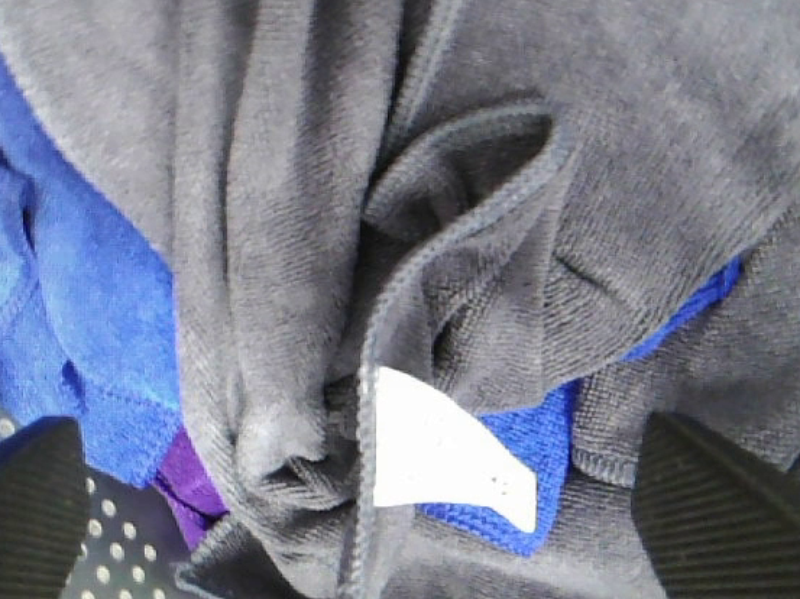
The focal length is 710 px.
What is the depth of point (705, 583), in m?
0.102
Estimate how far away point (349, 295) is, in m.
0.169
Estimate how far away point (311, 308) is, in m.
0.165
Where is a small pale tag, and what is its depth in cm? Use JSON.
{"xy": [440, 455], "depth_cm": 13.9}
